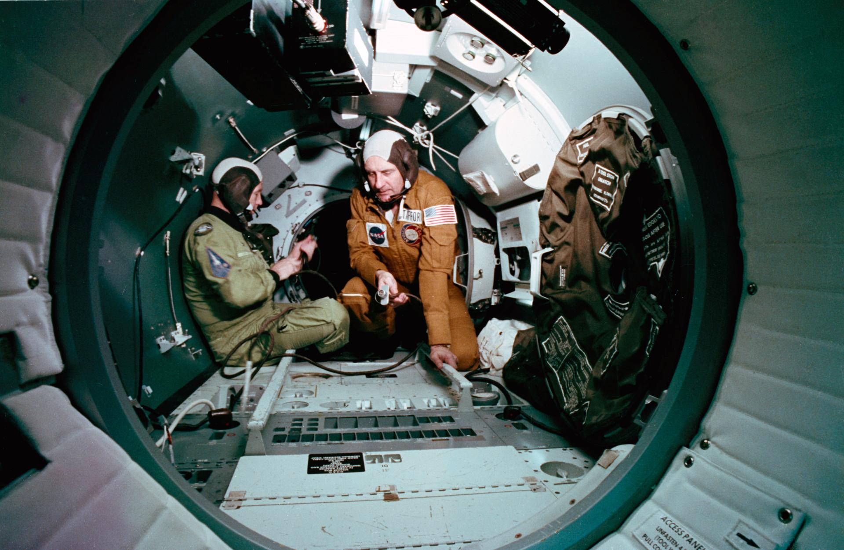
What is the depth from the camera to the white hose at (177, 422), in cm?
147.3
